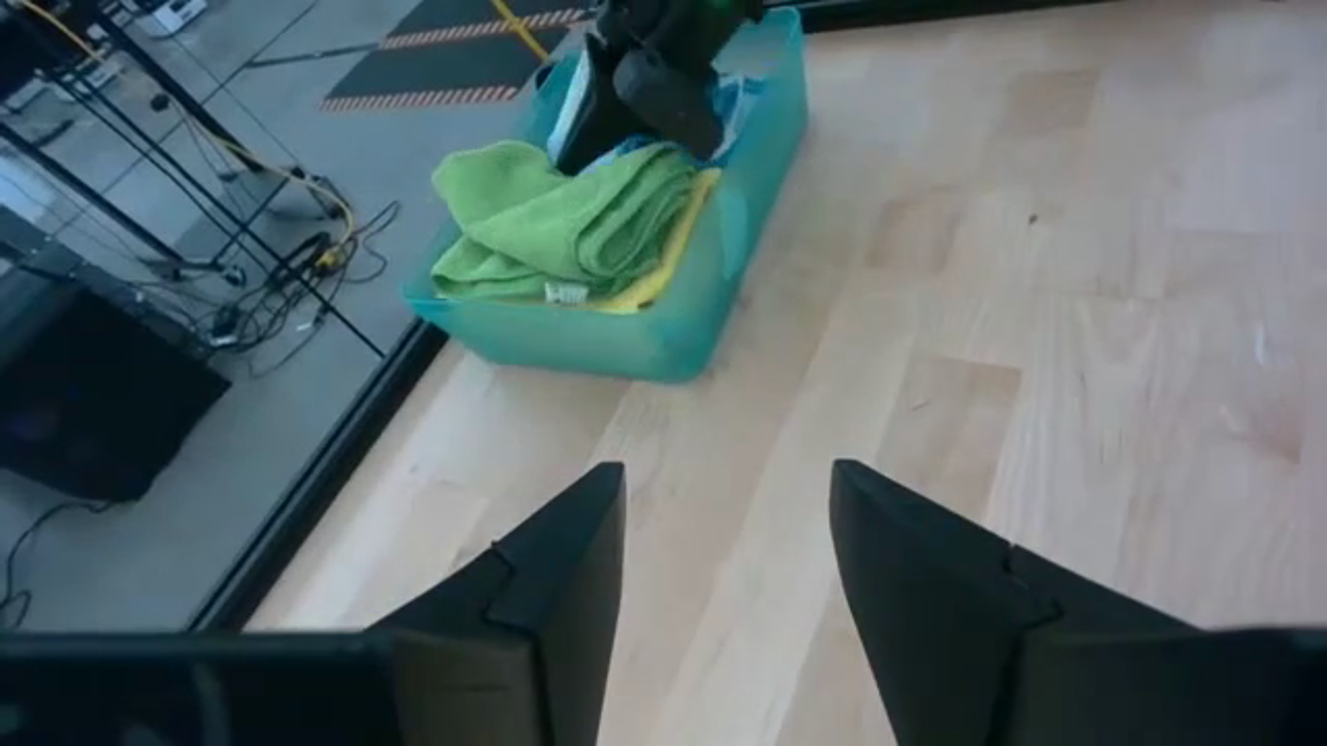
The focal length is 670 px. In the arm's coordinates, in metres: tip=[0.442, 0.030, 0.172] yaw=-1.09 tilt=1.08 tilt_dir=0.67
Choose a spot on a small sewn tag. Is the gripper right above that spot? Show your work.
Small sewn tag: at (565, 293)
Going straight down, the gripper lands at: (862, 736)
Offset right in the picture ≈ -0.104 m
Offset up in the picture ≈ 0.195 m
Picture right, in the arm's axes = (cos(yaw), sin(yaw)) = (cos(-1.09), sin(-1.09)) = (0.462, -0.887)
Picture up, in the arm's axes = (-sin(yaw), cos(yaw)) = (0.887, 0.462)
Move = offset right × picture right + offset up × picture up = -0.104 × (0.462, -0.887) + 0.195 × (0.887, 0.462) = (0.125, 0.182) m
Goal = tip + move = (0.442, 0.030) + (0.125, 0.182) = (0.567, 0.212) m
Length of the move = √(0.125² + 0.182²) = 0.221 m
Lined up (within 0.02 m)? 0.221 ≥ 0.02, so no
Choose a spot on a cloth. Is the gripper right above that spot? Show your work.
Cloth: at (560, 231)
Going straight down, the gripper lands at: (862, 736)
Offset right in the picture ≈ -0.097 m
Offset up in the picture ≈ 0.213 m
Picture right, in the arm's axes = (cos(yaw), sin(yaw)) = (cos(-1.09), sin(-1.09)) = (0.462, -0.887)
Picture up, in the arm's axes = (-sin(yaw), cos(yaw)) = (0.887, 0.462)
Move = offset right × picture right + offset up × picture up = -0.097 × (0.462, -0.887) + 0.213 × (0.887, 0.462) = (0.144, 0.184) m
Goal = tip + move = (0.442, 0.030) + (0.144, 0.184) = (0.586, 0.214) m
Length of the move = √(0.144² + 0.184²) = 0.234 m
Lined up (within 0.02 m)? 0.234 ≥ 0.02, so no
